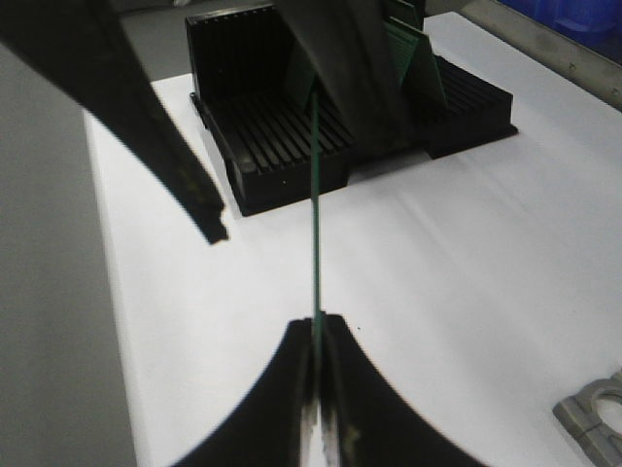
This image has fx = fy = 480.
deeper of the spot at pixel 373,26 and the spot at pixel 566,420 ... The spot at pixel 566,420
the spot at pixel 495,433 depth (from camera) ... 26.2 cm
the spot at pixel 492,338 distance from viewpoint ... 30.2 cm
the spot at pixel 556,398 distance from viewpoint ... 27.4 cm
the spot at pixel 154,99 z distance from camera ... 10.3 cm
